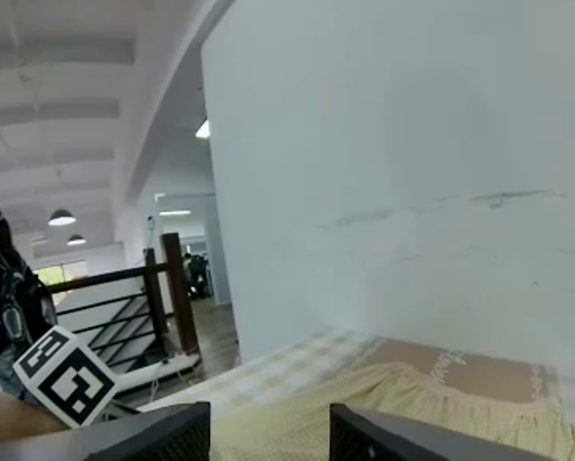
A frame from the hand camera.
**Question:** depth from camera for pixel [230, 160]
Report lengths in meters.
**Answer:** ~0.990m

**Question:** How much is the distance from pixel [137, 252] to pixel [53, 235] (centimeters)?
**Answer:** ~225.0cm

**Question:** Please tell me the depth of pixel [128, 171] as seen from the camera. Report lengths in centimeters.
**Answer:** ~276.5cm

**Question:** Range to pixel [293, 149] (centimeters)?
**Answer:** ~71.6cm

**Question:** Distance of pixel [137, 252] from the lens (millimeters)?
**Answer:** ~3662mm

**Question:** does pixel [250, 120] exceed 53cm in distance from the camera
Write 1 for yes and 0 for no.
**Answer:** 1

